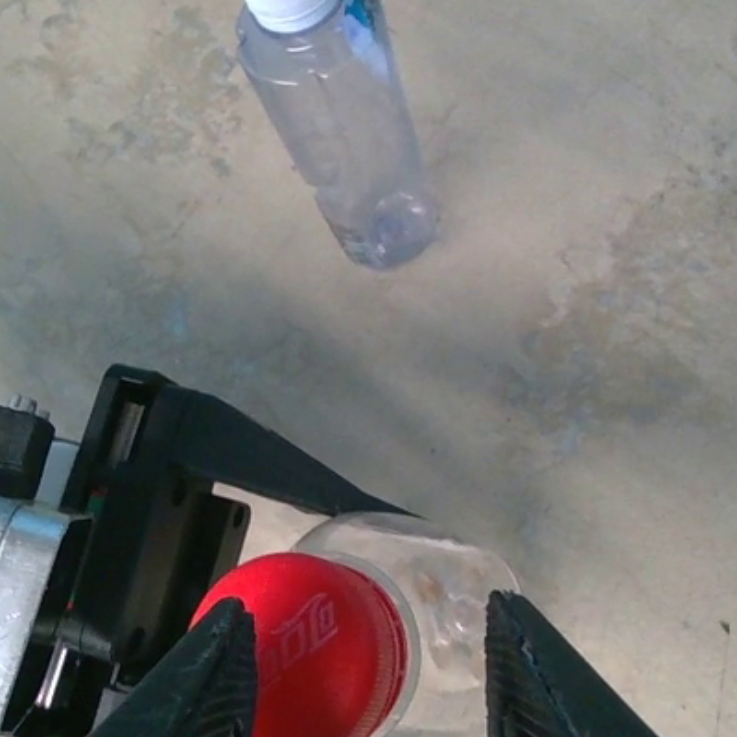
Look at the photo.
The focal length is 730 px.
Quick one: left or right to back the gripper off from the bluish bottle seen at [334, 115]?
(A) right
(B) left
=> A
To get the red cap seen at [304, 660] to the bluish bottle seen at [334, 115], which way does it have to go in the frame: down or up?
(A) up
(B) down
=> A
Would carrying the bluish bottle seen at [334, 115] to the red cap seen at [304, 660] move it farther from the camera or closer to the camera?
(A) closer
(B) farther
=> A
